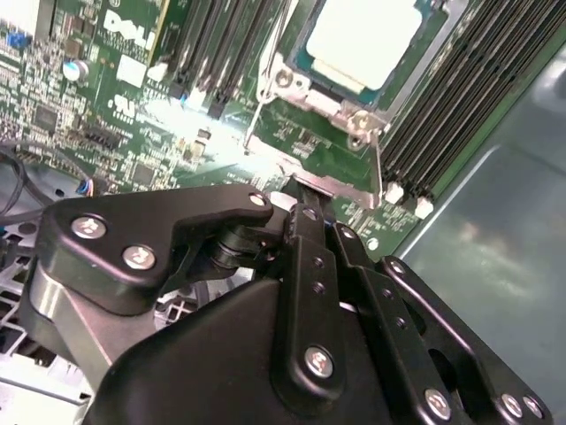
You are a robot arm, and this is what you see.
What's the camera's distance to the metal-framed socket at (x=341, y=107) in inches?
7.2 inches.
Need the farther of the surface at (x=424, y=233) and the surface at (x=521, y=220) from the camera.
The surface at (x=424, y=233).
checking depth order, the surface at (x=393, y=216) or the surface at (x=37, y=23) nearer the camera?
The surface at (x=37, y=23).
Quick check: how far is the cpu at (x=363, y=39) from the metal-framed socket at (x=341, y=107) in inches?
1.3 inches.
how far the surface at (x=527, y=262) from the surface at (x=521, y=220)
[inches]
0.8 inches.
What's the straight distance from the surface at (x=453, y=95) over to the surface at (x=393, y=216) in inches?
3.0 inches.
